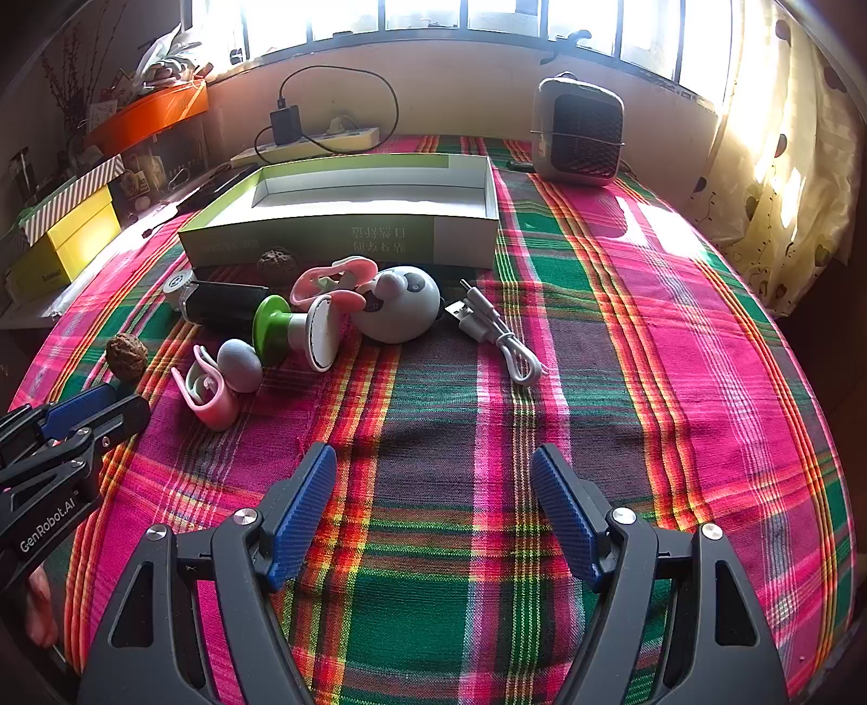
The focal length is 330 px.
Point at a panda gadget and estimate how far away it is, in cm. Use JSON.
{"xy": [400, 304], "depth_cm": 15.7}
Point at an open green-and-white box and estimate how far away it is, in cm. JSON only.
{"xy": [347, 239], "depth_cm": 19.5}
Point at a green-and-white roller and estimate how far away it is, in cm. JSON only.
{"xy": [296, 331], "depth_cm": 13.4}
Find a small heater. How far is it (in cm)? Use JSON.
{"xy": [578, 130], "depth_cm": 27.9}
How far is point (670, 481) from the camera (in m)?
0.111
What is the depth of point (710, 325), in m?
0.177
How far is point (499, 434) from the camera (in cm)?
13.0
